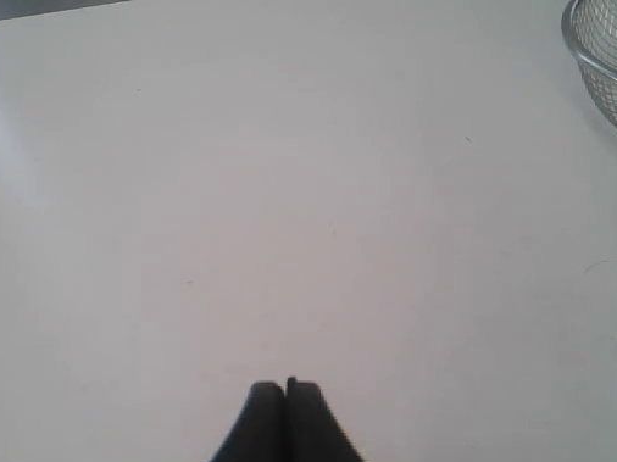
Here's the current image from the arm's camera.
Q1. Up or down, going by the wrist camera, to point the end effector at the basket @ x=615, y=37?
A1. Up.

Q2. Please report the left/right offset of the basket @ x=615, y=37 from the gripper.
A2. Right by 22.0 centimetres.

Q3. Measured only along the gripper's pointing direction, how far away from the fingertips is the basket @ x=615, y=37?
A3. 32.4 centimetres.

